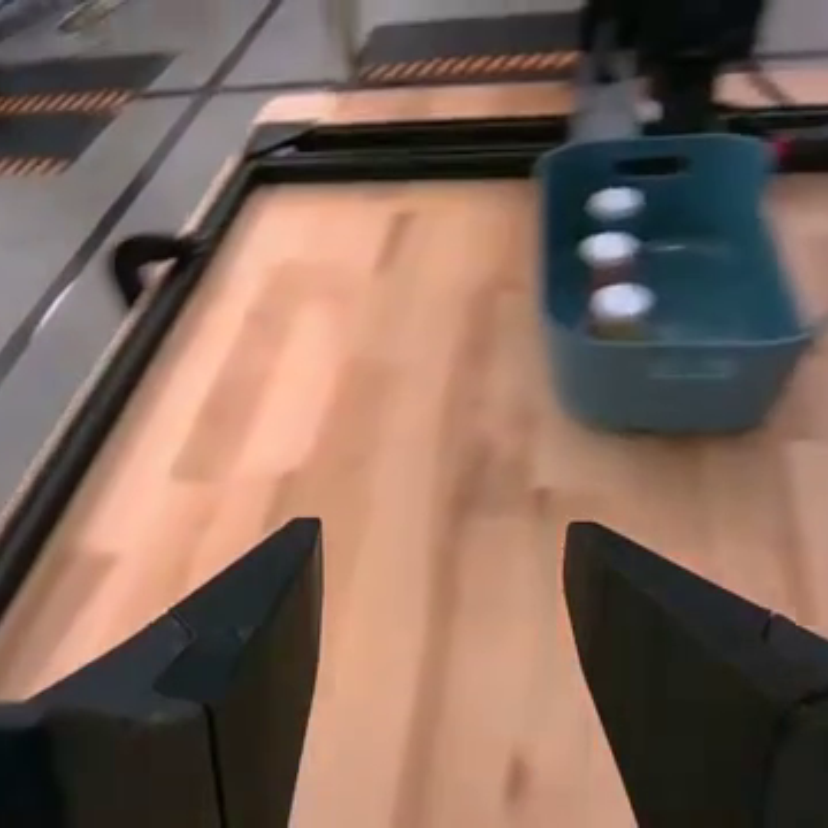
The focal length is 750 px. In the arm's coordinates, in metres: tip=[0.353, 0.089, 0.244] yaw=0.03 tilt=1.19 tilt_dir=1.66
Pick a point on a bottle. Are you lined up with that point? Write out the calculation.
Bottle: pixel (619, 307)
Spot straight below the gripper: below the image
Offset right in the image ≈ 0.102 m
Offset up in the image ≈ 0.282 m
Image right, in the arm's axes = (cos(yaw), sin(yaw)) = (cos(0.03), sin(0.03)) = (1.000, 0.030)
Image up, in the arm's axes = (-sin(yaw), cos(yaw)) = (-0.030, 1.000)
Move = offset right * image right + offset up * image up = 0.102 * (1.000, 0.030) + 0.282 * (-0.030, 1.000) = (0.094, 0.285) m
Target = tip + move = (0.353, 0.089) + (0.094, 0.285) = (0.447, 0.374) m
Distance to move = sqrt(0.094^2 + 0.285^2) = 0.300 m
Lined up (within 0.02 m)? 0.300 >= 0.02, so no
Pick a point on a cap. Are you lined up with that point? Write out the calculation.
Cap: pixel (606, 249)
Spot straight below the gripper: below the image
Offset right in the image ≈ 0.106 m
Offset up in the image ≈ 0.338 m
Image right, in the arm's axes = (cos(yaw), sin(yaw)) = (cos(0.03), sin(0.03)) = (1.000, 0.030)
Image up, in the arm's axes = (-sin(yaw), cos(yaw)) = (-0.030, 1.000)
Move = offset right * image right + offset up * image up = 0.106 * (1.000, 0.030) + 0.338 * (-0.030, 1.000) = (0.096, 0.341) m
Target = tip + move = (0.353, 0.089) + (0.096, 0.341) = (0.449, 0.430) m
Distance to move = sqrt(0.096^2 + 0.341^2) = 0.354 m
Lined up (within 0.02 m)? 0.354 >= 0.02, so no
